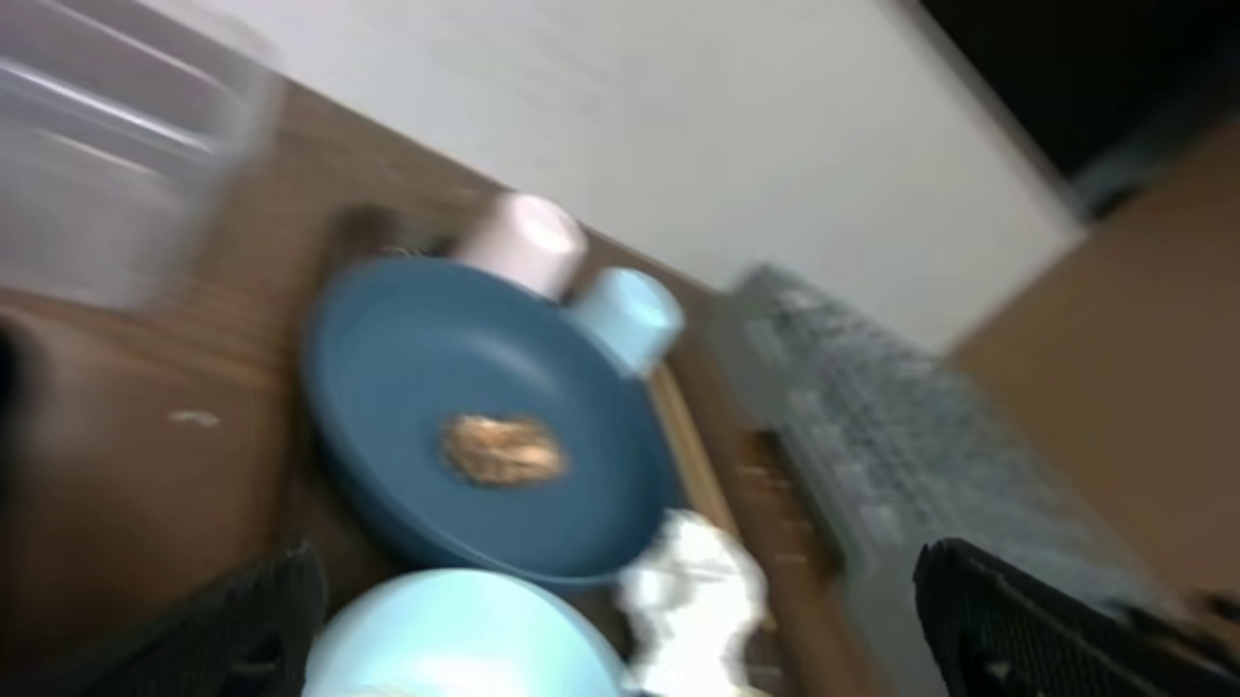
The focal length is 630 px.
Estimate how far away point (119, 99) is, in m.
0.306
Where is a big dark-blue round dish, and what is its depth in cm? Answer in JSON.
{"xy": [436, 345], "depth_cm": 36.0}
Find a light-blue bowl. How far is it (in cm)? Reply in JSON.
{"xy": [458, 632], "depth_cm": 23.4}
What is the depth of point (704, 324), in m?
0.667
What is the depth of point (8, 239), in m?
0.232
